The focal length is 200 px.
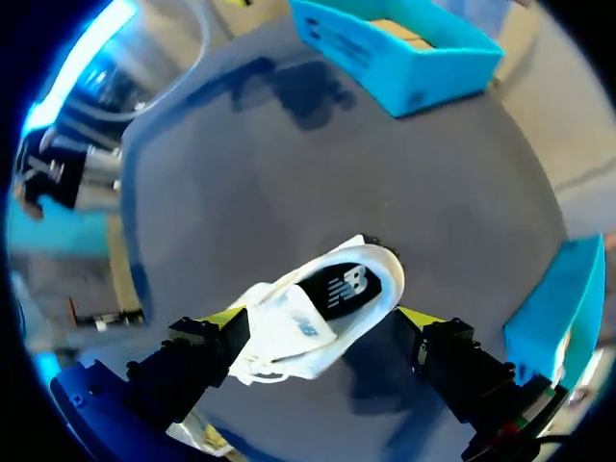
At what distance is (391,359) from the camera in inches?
9.63

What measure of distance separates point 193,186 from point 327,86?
0.31 metres

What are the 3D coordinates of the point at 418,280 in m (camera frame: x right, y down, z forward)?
(0.133, 0.060, 0.253)

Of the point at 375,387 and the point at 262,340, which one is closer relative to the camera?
the point at 262,340

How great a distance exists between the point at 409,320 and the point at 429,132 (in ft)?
1.03

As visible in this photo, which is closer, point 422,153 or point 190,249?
point 422,153

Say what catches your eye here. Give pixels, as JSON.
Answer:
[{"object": "sneaker", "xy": [318, 308]}]

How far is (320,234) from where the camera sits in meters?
0.27

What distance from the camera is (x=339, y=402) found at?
24.4cm

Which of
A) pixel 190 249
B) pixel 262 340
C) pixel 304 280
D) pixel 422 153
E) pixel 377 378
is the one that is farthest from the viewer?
pixel 190 249

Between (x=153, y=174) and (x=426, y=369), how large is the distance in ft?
1.80

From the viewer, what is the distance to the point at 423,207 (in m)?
0.26

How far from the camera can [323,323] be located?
16.8 centimetres

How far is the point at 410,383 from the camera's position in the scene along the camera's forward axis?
9.26 inches

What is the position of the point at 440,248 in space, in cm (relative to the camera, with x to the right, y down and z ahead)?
(16.8, 1.7, 25.3)

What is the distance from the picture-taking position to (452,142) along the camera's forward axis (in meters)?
0.26

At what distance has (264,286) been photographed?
260mm

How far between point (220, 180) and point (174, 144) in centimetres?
19.8
